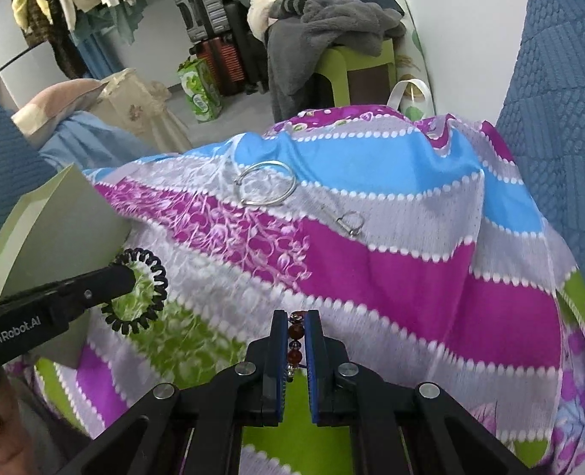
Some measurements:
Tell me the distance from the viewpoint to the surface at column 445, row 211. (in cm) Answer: Approximately 17.4cm.
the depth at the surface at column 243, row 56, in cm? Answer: Roughly 118.5cm from the viewpoint.
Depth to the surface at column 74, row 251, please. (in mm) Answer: It's 184mm away.
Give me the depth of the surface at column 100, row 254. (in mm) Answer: I'd say 217mm.
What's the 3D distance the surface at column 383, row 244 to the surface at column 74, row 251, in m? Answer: approx 0.278m
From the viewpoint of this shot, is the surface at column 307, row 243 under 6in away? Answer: nope
